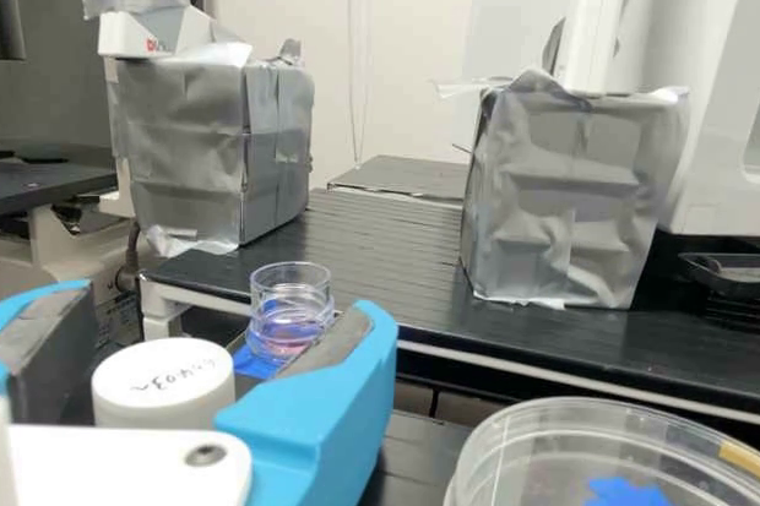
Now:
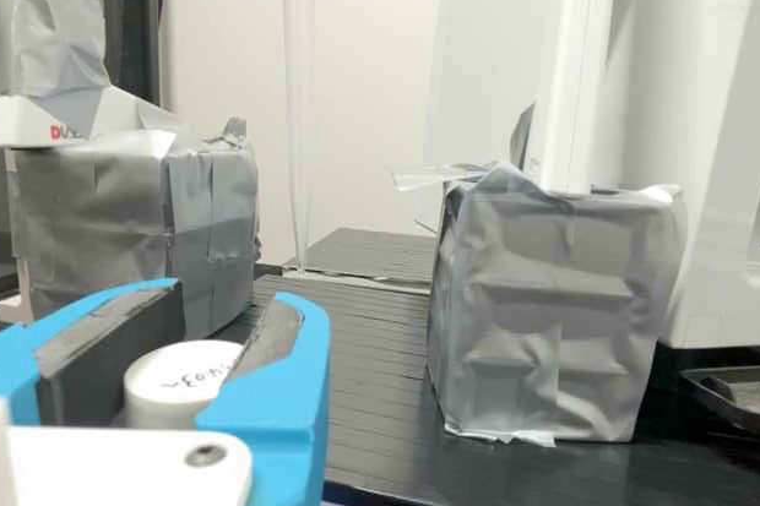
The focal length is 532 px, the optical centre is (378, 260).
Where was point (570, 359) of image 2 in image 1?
[581, 238]
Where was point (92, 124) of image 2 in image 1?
[177, 39]
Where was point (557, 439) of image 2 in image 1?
[566, 305]
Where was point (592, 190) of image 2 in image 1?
[609, 93]
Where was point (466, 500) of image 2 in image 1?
[489, 336]
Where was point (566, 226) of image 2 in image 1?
[585, 121]
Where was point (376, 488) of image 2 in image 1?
[420, 326]
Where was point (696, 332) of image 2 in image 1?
[694, 220]
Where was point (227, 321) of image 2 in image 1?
[288, 219]
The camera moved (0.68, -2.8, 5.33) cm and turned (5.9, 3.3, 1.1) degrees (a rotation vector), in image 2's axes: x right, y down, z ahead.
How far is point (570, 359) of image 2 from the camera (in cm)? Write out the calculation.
Match in image 1: (581, 238)
Lens distortion: small
Corrected for the turn = (581, 238) rotated by (-5.9, -3.3, -1.1) degrees = (547, 289)
Parallax in y = 289 − 359 = -70 px
Pixels from centre = 289 − 260 = 29 px
Depth = (focal length × move down − pixels from centre × move ahead) ÷ parallax = (532 × (-2.8) − 29 × 5.33) ÷ (-70) = (-1489.6 − 154.57) ÷ (-70) = -1644.17 ÷ (-70) = 23.5 cm
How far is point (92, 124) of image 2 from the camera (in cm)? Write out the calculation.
Match in image 1: (177, 39)
Lens distortion: small
Corrected for the turn = (177, 39) rotated by (-5.9, -3.3, -1.1) degrees = (146, 101)
Parallax in x = 146 − 92 = 54 px
Pixels from centre = 146 − 378 = -232 px
Depth = (focal length × move right − pixels from centre × move ahead) ÷ parallax = (532 × 0.68 − (-232) × 5.33) ÷ 54 = (361.76 − (-1236.56)) ÷ 54 = 1598.32 ÷ 54 = 29.6 cm
